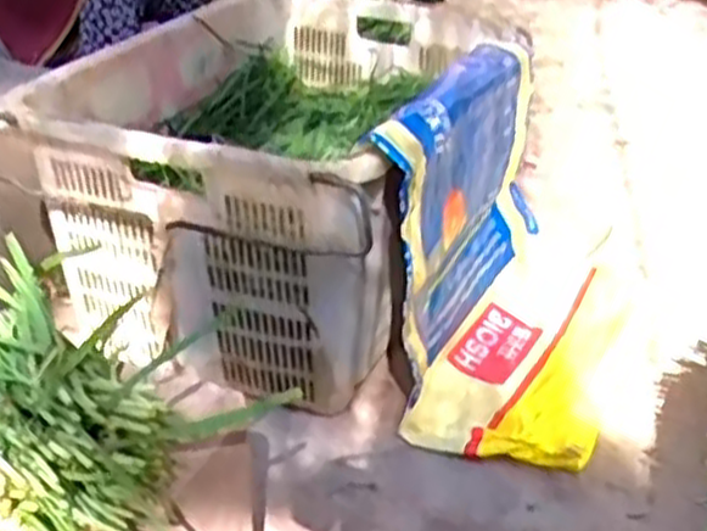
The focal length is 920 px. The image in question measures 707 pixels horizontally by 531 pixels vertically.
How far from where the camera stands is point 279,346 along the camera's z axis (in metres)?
1.13

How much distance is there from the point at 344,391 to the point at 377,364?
124 mm

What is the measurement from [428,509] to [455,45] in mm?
684

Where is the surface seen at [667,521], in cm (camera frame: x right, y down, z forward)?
(37.4, 30.5, 105.8)

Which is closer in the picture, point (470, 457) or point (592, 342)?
point (470, 457)

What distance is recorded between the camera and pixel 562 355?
1.24 metres

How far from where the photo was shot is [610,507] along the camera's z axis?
3.504ft

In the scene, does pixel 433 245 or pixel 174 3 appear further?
pixel 174 3

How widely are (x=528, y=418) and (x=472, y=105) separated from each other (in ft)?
1.30

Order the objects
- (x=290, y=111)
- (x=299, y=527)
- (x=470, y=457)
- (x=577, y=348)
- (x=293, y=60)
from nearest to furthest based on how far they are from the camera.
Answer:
(x=299, y=527)
(x=470, y=457)
(x=577, y=348)
(x=290, y=111)
(x=293, y=60)

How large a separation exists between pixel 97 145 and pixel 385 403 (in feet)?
1.59

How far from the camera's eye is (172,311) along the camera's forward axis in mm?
1143

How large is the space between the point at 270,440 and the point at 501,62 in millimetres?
558

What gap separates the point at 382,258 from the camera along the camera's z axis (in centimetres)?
111.7

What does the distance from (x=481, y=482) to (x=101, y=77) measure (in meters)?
0.70

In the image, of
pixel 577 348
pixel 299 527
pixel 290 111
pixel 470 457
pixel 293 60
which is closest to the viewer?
pixel 299 527

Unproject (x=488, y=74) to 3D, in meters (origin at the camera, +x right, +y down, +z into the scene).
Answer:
(0.170, -0.238, 1.165)

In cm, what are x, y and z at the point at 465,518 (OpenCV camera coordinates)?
(12.9, 29.2, 104.7)

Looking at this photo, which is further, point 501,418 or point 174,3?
point 174,3

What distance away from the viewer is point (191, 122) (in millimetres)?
1373

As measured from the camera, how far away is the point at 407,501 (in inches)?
41.74

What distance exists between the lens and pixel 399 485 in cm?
108.7

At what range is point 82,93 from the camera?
3.944ft
